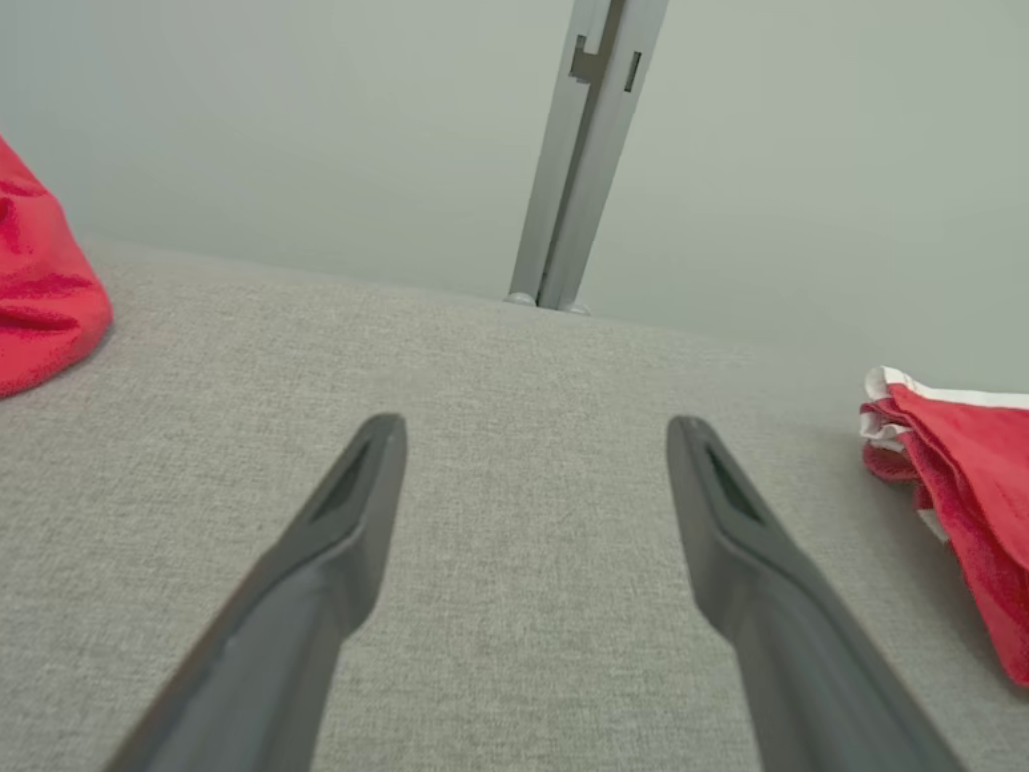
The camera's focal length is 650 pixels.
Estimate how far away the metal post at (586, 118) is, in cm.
64.2
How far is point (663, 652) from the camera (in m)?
0.208
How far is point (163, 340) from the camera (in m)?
0.288
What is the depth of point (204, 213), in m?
0.628
